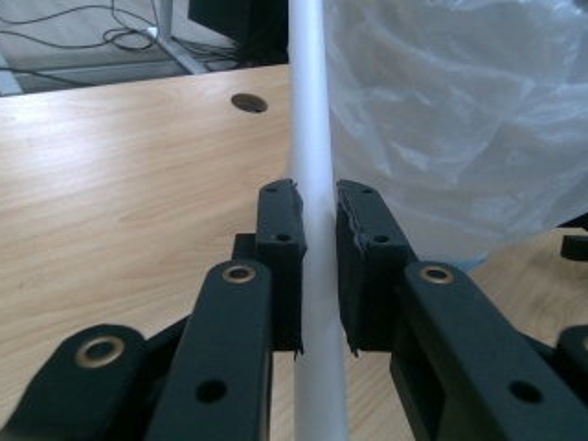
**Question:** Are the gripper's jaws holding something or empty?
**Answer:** They are closed around a long white rod.

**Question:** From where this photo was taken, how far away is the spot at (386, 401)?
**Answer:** 27.5 centimeters.

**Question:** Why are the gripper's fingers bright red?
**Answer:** They aren't red; the gripper's fingers are black.

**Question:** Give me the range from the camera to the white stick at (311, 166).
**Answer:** 11.5 centimeters.

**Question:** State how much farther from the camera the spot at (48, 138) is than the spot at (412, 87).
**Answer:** 17.1 centimeters.

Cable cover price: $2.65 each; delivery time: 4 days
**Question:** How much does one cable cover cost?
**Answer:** One cable cover costs $2.65.

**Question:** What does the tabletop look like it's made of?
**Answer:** Light wood or wood-effect laminate

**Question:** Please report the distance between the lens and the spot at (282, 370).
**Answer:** 27.1 centimeters.

